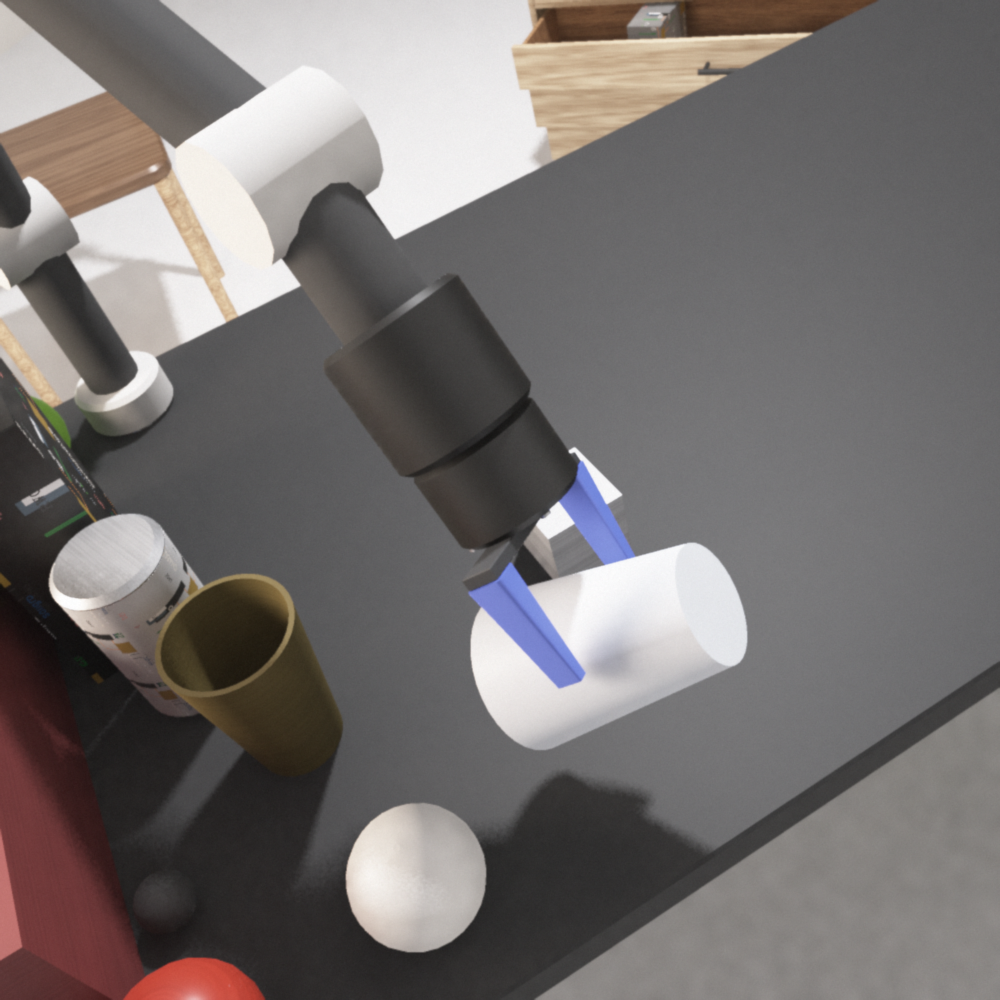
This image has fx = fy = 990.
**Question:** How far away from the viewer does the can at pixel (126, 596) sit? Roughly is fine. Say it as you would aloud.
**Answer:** Twenty-one inches

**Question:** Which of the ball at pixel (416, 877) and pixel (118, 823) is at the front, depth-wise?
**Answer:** The ball at pixel (416, 877)

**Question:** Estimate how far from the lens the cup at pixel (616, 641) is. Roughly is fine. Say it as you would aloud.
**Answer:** Sixteen inches

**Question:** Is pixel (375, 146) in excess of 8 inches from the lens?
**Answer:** Yes

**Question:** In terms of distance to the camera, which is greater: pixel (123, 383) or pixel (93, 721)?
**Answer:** Pixel (123, 383)

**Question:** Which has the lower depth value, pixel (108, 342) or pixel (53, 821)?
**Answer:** Pixel (53, 821)

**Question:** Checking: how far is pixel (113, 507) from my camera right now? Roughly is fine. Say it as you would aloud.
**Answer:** Twenty-nine inches

